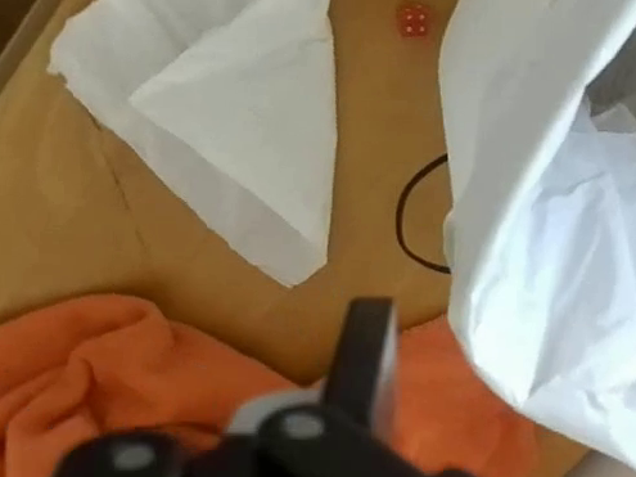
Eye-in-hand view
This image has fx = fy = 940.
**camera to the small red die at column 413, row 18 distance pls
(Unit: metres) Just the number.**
0.542

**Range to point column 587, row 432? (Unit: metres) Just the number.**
0.316

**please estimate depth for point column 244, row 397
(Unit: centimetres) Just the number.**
62.6

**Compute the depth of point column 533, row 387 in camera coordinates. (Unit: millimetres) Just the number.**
308

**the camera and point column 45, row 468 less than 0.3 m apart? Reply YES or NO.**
NO.

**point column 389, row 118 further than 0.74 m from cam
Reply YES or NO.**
NO.

